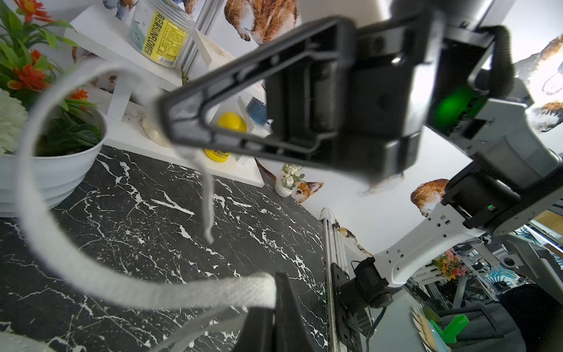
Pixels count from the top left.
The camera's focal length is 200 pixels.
Tool tip moves 6 cm along its heading. Still short of the white pot near x=61, y=171 afterwards? Yes or no? Yes.
To get my fingers lined up with the white pot near x=61, y=171, which way and how far do I move sideways, in cm? Left 22.3 cm.
